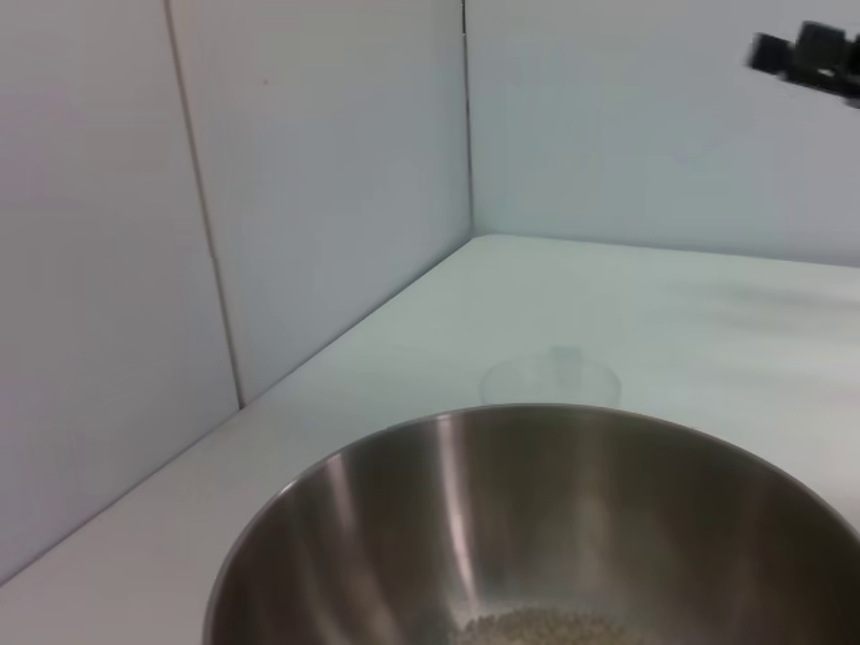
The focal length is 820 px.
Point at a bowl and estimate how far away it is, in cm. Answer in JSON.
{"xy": [446, 520], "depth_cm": 38.0}
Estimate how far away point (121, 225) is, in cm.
45.4
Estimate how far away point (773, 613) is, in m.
0.32
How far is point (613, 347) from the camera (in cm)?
61.6
